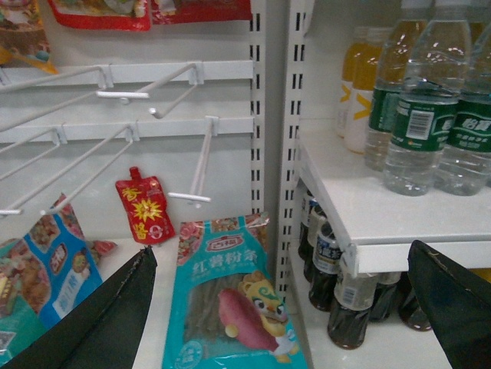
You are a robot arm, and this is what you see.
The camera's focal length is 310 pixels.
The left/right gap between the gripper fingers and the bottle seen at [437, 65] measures 0.185 m to the right.
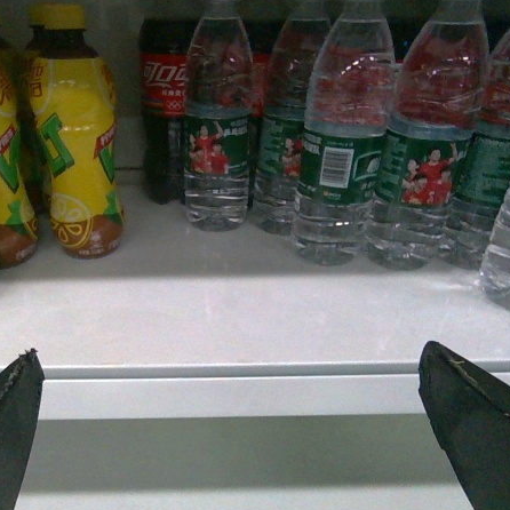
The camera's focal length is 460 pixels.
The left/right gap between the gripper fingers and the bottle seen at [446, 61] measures 0.177 m to the right.
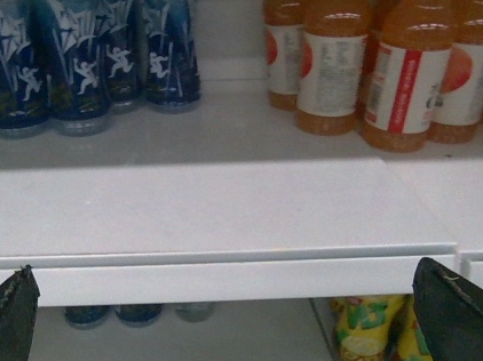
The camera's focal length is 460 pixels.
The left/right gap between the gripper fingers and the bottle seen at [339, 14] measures 0.143 m to the right.
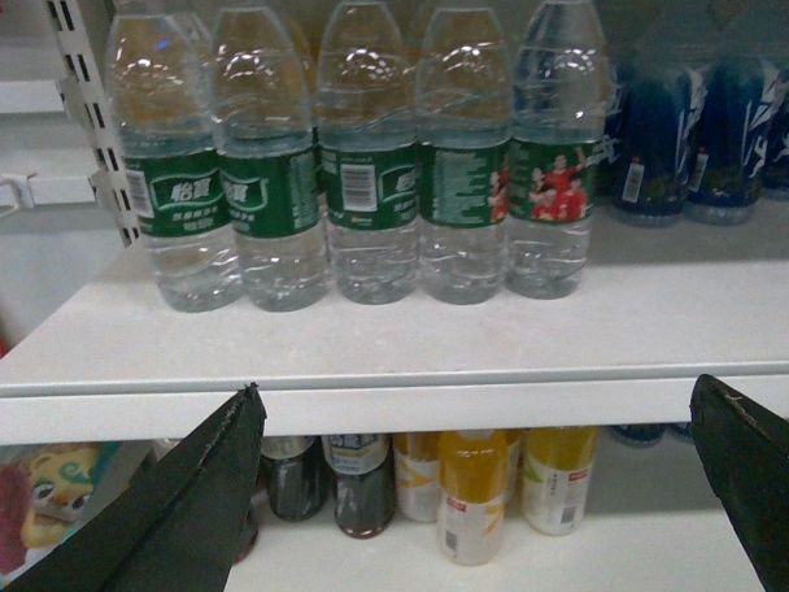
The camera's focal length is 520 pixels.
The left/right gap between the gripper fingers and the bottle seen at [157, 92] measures 0.169 m to the left.
